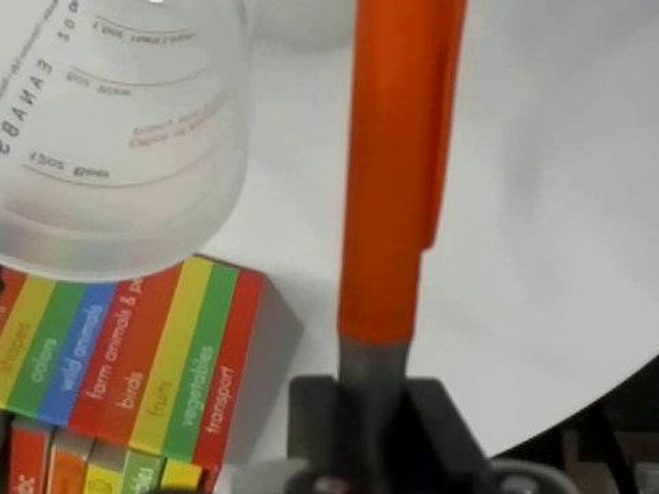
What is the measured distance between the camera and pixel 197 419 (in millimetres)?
334

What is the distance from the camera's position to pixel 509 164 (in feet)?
1.156

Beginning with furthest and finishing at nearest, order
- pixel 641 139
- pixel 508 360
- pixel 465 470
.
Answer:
pixel 508 360
pixel 641 139
pixel 465 470

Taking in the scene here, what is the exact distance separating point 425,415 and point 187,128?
0.142m

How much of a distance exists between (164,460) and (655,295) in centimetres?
19.1

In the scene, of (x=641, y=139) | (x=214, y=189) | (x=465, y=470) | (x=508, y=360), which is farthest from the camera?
(x=508, y=360)

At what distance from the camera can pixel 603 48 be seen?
0.321 meters

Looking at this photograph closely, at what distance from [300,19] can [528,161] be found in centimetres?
9.1

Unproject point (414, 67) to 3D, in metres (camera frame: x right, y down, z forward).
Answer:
(0.011, -0.024, 0.139)

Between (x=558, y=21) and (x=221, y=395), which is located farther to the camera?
(x=221, y=395)

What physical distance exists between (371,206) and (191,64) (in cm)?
16.8

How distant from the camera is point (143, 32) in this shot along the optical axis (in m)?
0.312

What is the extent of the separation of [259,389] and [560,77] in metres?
0.196

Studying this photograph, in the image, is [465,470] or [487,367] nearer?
[465,470]

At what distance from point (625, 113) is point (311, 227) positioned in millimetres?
112

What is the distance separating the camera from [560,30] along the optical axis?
0.317 m

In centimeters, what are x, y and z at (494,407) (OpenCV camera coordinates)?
(7.0, 7.0, 44.3)

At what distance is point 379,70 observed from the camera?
0.460 feet

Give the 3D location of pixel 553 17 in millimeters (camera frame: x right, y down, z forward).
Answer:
(64, -67, 315)

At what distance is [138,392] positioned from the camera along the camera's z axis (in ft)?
1.097

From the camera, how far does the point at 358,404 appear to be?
0.531 feet

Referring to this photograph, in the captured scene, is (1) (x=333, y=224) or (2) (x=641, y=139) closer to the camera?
(2) (x=641, y=139)

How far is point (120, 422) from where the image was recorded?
32.4 cm
